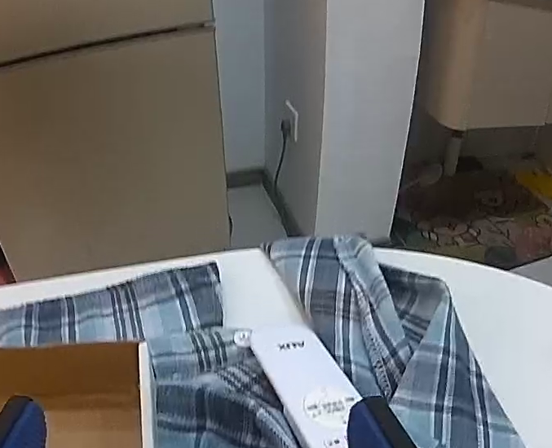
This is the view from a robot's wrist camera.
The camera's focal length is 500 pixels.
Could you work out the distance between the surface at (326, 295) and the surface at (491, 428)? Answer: About 5.0 inches.
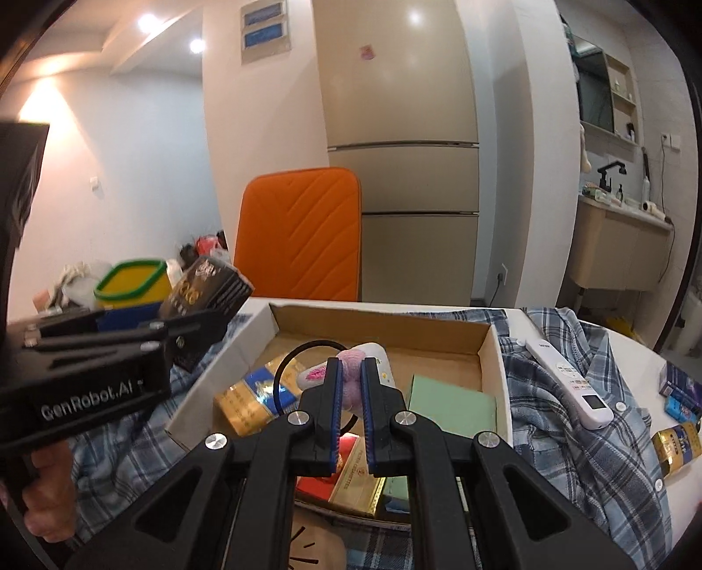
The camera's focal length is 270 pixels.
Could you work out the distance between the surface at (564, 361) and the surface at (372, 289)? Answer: About 35.3 inches.
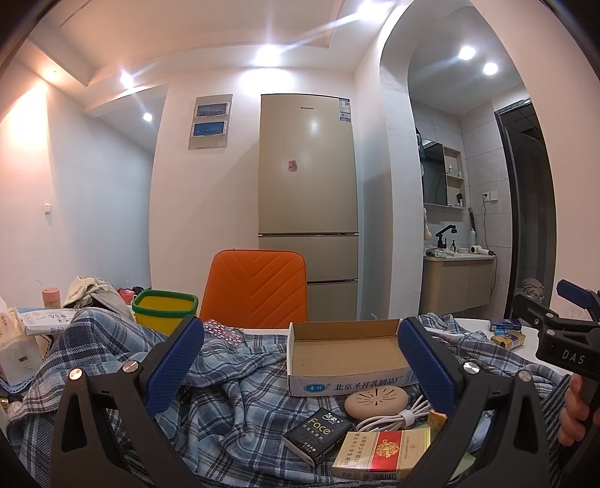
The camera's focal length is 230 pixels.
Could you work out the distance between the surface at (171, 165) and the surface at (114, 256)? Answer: About 75.2 inches.
